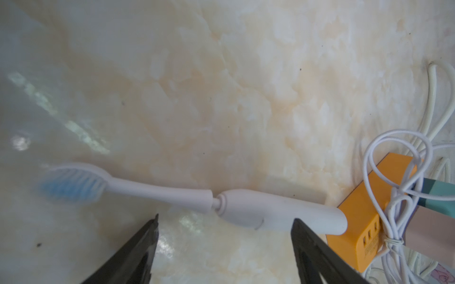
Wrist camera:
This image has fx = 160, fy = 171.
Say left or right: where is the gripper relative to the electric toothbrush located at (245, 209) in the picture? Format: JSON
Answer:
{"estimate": "left"}
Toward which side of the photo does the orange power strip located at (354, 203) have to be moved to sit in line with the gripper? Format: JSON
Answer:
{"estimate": "left"}
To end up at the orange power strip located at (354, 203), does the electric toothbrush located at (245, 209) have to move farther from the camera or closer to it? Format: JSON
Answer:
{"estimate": "farther"}
